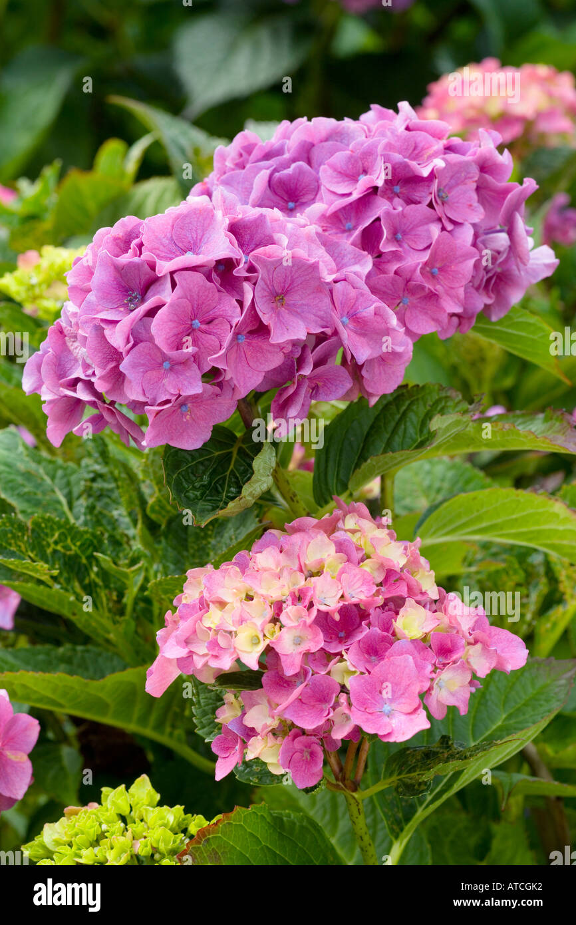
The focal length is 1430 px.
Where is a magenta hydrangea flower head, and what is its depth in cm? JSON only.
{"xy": [209, 323], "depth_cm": 56.3}
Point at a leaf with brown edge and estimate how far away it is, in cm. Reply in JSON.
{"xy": [261, 840], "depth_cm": 63.5}
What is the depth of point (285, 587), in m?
0.576
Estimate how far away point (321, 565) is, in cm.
58.8
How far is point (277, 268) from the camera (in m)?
0.567
